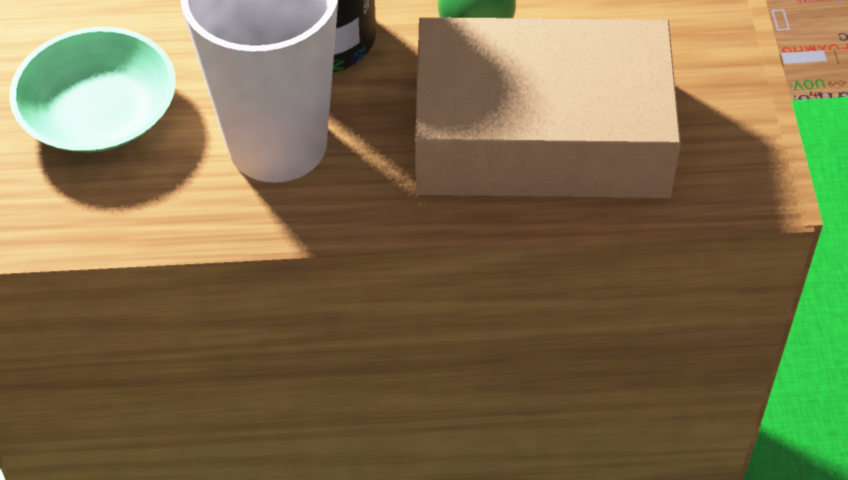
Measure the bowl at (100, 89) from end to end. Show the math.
True size ≈ 8.5 cm
Edges: (10, 89), (173, 89)
Size in pixels = 173 − 10 = 163 px
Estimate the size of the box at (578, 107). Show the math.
True size ≈ 12.9 cm
Edges: (416, 105), (676, 109)
Size in pixels = √((676 − 416)² + (109 − 105)²) = 260 px
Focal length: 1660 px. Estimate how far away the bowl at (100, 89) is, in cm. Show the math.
Distance = focal length × true size ÷ size in pixels = 1660 × 8.5 ÷ 163 = 86.6 cm
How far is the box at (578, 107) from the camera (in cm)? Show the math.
Distance = focal length × true size ÷ size in pixels = 1660 × 12.9 ÷ 260 = 82.4 cm
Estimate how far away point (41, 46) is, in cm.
88.4
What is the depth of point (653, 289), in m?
0.866
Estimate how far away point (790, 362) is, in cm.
132.2
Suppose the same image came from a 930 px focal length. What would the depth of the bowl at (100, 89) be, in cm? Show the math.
Distance = focal length × true size ÷ size in pixels = 930 × 8.5 ÷ 163 = 48.5 cm
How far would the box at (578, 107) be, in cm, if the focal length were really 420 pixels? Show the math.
Distance = focal length × true size ÷ size in pixels = 420 × 12.9 ÷ 260 = 20.8 cm
